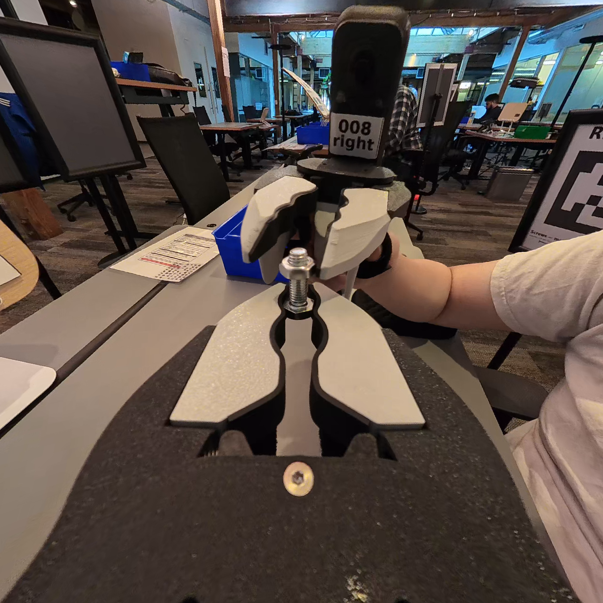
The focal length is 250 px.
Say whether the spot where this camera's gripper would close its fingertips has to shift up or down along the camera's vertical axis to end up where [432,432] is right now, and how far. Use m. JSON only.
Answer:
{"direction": "down", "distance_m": 0.040}

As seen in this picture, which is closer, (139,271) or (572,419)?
(572,419)

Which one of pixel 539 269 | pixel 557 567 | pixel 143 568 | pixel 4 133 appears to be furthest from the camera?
pixel 4 133

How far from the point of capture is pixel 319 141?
184.2cm

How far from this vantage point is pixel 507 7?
3873mm

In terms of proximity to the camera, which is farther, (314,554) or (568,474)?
(568,474)

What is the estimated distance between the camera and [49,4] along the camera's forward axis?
4557mm

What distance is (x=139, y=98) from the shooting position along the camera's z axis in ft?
6.391

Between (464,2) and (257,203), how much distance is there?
6.450 m

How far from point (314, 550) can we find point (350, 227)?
0.105m

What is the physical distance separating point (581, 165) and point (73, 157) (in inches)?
47.66

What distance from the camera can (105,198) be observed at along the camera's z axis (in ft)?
10.152

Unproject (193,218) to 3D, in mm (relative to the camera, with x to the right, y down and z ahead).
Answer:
(-491, -380, 1156)

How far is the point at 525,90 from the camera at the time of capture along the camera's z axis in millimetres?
4149

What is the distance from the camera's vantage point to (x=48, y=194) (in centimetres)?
349.1

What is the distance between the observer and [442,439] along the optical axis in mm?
60

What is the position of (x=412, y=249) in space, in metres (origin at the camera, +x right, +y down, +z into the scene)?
(0.315, -0.149, 0.720)

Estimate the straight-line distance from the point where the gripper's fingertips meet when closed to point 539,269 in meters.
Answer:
0.318

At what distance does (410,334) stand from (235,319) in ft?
1.278

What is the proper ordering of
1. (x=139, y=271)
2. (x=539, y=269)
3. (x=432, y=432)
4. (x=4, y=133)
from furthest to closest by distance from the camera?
(x=4, y=133), (x=139, y=271), (x=539, y=269), (x=432, y=432)

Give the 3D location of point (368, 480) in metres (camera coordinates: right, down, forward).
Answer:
(0.013, 0.035, 0.049)

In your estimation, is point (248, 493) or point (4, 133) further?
point (4, 133)

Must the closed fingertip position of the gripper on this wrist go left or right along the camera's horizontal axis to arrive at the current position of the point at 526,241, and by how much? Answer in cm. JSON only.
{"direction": "right", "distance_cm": 58.2}

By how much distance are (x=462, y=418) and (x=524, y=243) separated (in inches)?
32.31

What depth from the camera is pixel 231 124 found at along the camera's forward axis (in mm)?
4268

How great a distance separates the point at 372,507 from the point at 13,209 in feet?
11.164

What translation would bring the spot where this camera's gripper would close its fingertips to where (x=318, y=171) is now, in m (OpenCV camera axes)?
(0.013, -0.082, 0.030)
